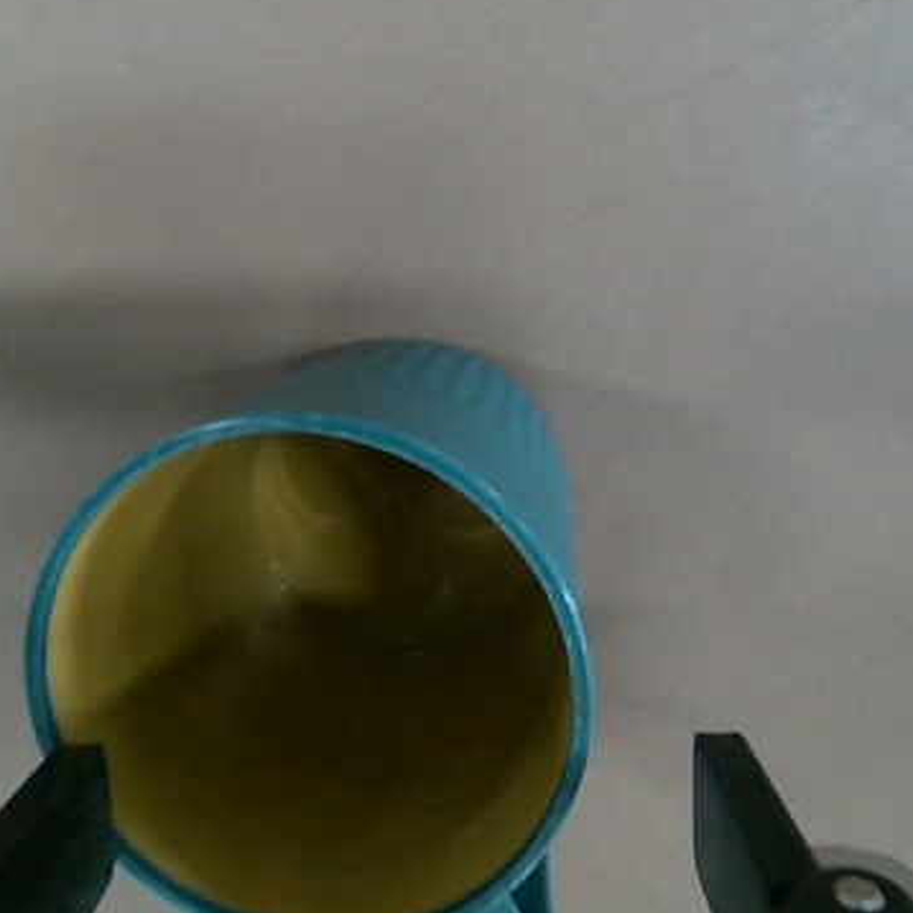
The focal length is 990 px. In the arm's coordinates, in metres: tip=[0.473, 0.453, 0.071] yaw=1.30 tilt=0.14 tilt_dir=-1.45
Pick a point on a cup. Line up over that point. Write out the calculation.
Cup: at (307, 620)
Spot straight below the gripper: (452, 615)
Error right in the image ≈ -0.033 m
Error up in the image ≈ -0.001 m
Image right, in the arm's axes = (cos(yaw), sin(yaw)) = (cos(1.30), sin(1.30)) = (0.267, 0.964)
Image up, in the arm's axes = (-sin(yaw), cos(yaw)) = (-0.964, 0.267)
Move = error right × image right + error up × image up = -0.033 × (0.267, 0.964) + (-0.001) × (-0.964, 0.267) = (-0.008, -0.032) m
New position = tip + move = (0.473, 0.453) + (-0.008, -0.032) = (0.465, 0.421) m
Distance to move = √((-0.008)² + (-0.032)²) = 0.033 m
Lined up before moving (within 0.02 m)? 0.033 ≥ 0.02, so no
